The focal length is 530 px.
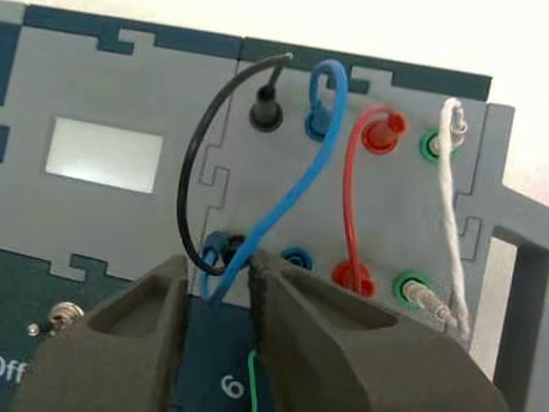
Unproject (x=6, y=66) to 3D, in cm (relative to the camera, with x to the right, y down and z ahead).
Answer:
(-11.8, -6.2, 21.4)

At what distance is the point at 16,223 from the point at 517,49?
0.273 meters

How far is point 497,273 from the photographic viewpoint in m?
0.298

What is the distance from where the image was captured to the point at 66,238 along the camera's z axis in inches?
8.44

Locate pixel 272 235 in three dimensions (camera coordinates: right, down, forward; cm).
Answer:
(-0.2, 1.2, 21.6)

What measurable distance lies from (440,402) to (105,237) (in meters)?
0.167

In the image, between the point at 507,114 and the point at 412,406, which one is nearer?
the point at 412,406

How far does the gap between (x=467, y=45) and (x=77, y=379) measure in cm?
29.0

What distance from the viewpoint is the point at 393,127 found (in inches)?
7.80

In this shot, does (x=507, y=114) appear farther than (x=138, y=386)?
Yes

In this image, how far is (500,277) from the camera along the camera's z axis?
298mm

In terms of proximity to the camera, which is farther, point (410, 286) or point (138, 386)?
point (410, 286)

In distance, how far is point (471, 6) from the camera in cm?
30.3

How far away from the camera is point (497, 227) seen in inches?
8.67

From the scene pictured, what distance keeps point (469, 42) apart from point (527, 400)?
0.601 feet

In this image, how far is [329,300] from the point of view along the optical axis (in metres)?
0.107

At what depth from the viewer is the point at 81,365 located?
0.074 m
